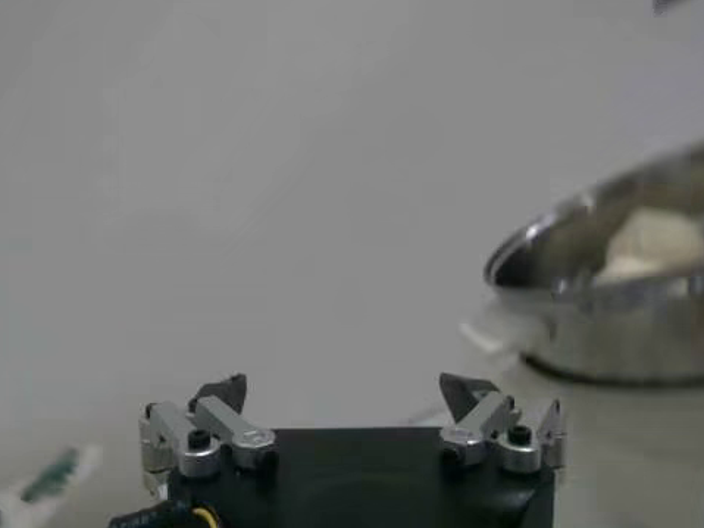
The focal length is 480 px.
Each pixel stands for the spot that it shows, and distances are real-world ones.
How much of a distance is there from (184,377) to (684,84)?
78.5 cm

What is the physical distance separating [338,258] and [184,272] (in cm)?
21.4

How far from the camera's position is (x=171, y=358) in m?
0.664

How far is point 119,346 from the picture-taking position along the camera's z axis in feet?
2.148

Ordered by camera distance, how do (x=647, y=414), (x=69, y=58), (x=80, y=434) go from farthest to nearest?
(x=80, y=434), (x=69, y=58), (x=647, y=414)

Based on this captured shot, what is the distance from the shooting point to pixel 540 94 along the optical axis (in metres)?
0.664

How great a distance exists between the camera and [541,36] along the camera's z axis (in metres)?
0.654

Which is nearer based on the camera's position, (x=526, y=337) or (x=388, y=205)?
(x=526, y=337)

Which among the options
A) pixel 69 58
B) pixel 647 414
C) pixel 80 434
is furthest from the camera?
pixel 80 434

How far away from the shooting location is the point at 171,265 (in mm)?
648

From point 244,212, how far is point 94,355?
0.293m

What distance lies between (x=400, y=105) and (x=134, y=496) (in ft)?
2.217

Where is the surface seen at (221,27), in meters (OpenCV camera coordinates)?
(-0.173, -0.310, 0.624)

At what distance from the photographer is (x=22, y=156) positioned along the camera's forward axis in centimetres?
61.2

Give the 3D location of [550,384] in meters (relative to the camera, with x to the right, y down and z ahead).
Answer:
(0.145, 0.089, 0.363)

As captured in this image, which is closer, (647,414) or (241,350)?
(647,414)

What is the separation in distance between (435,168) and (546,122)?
6.30 inches

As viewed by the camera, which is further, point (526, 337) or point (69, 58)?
point (69, 58)

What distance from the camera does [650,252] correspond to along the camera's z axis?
0.419 metres

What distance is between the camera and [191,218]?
2.110 ft

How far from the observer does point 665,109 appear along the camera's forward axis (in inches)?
26.47

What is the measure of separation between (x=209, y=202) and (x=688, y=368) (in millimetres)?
545

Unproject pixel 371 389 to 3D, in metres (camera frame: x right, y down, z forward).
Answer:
(0.026, 0.180, 0.699)
